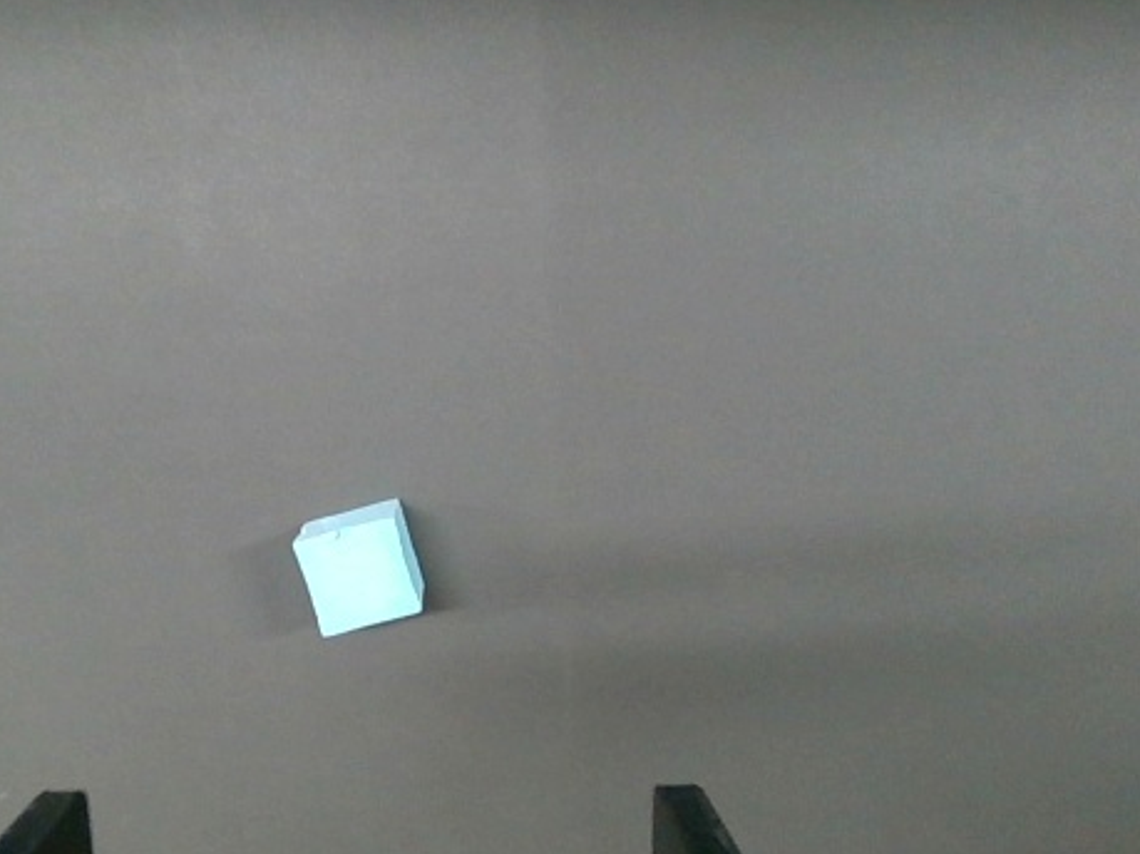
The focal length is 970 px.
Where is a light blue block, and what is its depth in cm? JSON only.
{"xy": [356, 557], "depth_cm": 55.8}
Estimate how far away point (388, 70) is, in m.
0.558
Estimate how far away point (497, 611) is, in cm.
61.7
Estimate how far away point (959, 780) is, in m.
0.634
